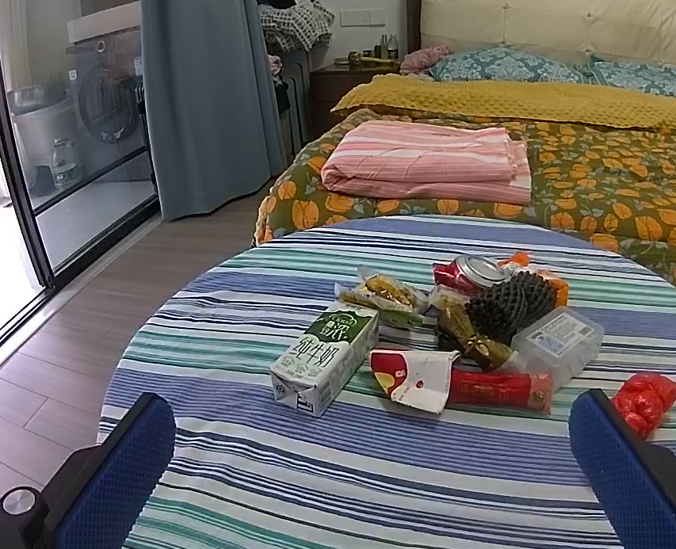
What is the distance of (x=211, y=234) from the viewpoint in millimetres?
1856

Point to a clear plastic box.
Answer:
(558, 344)

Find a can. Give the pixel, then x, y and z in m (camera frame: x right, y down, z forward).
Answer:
(477,271), at (0.146, -0.003, 0.495)

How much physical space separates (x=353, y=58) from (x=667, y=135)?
1800 millimetres

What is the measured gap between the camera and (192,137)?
184.1 centimetres

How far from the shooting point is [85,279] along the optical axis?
1618mm

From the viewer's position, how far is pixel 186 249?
176.6 centimetres

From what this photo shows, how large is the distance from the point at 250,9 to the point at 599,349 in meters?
2.072

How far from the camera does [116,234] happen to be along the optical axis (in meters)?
1.855

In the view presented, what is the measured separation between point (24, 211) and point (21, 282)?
355 millimetres

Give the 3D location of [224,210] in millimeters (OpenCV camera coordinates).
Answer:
(-492, -276, 2053)

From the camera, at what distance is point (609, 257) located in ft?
1.972

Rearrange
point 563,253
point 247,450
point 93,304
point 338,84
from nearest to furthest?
1. point 247,450
2. point 563,253
3. point 93,304
4. point 338,84

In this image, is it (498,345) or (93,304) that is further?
(93,304)

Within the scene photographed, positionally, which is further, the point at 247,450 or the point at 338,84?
the point at 338,84

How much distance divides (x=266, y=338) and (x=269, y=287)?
0.100 metres

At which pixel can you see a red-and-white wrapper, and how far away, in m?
(417, 379), 0.404 m

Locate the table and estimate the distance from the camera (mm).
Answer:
(422,528), 298 mm

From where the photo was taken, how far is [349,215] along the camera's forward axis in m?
0.783

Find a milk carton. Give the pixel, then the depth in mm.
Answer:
(326, 360), 411 mm

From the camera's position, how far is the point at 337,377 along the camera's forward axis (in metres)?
0.411

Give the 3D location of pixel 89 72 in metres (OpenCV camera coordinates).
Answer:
(-1.306, -1.031, 2.122)
